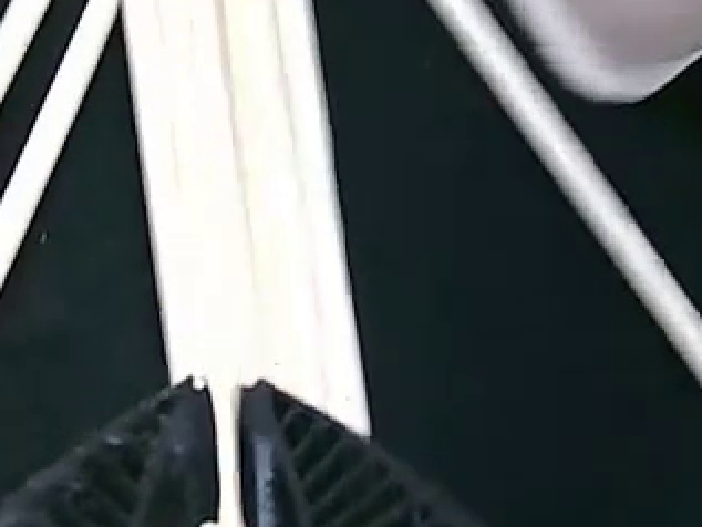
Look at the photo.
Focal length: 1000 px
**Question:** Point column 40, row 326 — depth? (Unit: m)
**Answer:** 0.169 m

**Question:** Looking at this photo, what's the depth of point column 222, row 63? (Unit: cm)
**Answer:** 18.5 cm

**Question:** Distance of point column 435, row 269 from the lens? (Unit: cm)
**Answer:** 19.7 cm

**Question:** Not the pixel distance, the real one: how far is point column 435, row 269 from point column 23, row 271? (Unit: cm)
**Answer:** 7.7 cm

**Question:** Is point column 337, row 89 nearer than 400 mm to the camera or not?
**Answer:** Yep

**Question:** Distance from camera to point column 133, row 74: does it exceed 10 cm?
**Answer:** Yep

